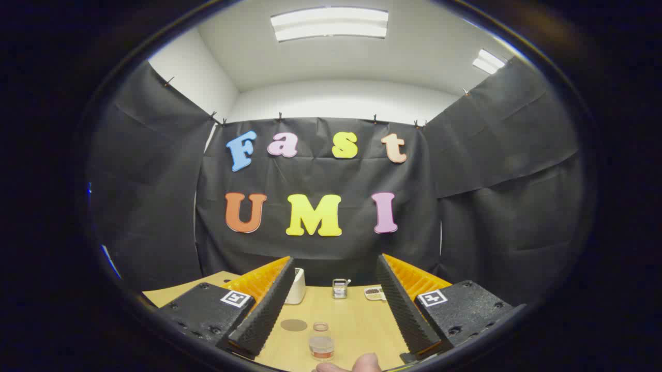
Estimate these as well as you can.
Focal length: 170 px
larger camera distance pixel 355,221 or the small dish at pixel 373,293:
Pixel 355,221.
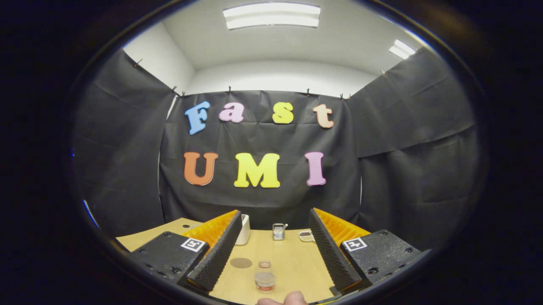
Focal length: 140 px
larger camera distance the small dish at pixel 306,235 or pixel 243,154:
Pixel 243,154.
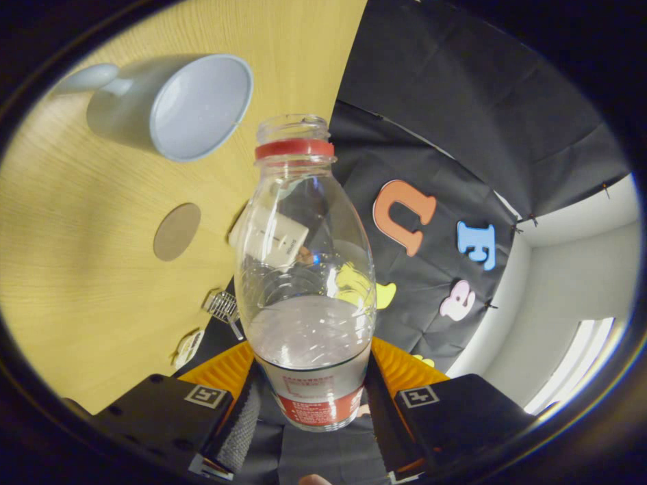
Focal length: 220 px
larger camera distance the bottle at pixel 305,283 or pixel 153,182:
Pixel 153,182.
